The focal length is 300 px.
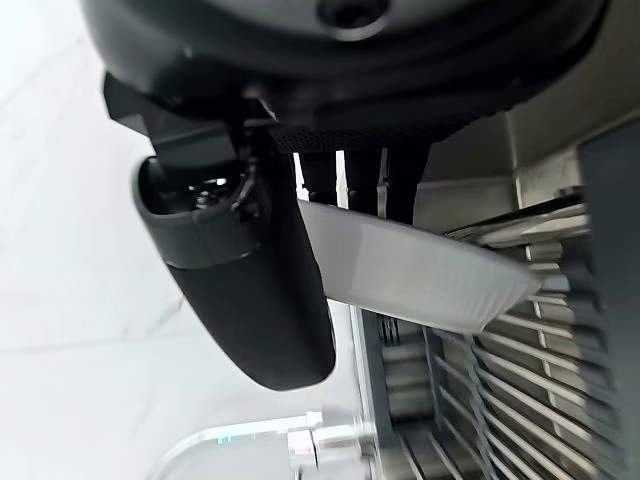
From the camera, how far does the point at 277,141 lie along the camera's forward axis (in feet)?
0.249

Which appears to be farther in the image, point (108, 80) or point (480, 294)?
point (480, 294)

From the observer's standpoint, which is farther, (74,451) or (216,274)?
(74,451)

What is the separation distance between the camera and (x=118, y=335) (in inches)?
18.34

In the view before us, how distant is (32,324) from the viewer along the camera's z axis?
0.462m

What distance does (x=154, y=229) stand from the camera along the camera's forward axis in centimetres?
5.1

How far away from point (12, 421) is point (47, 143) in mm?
440

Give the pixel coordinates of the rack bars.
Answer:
[540,370]

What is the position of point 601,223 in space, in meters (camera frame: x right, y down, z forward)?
(0.096, -0.009, 0.101)

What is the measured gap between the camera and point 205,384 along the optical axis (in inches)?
18.40

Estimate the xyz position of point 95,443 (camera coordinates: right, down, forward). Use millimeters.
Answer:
(-343, 297, 456)

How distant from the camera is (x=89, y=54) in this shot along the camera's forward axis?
0.498 meters

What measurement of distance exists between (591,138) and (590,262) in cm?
5.0

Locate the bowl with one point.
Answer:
(410,271)

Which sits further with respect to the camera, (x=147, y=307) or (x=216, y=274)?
(x=147, y=307)

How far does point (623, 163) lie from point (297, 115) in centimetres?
10.3

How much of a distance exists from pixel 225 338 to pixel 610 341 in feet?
0.452

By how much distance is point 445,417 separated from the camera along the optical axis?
12.32 inches

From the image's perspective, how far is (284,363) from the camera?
0.074 meters
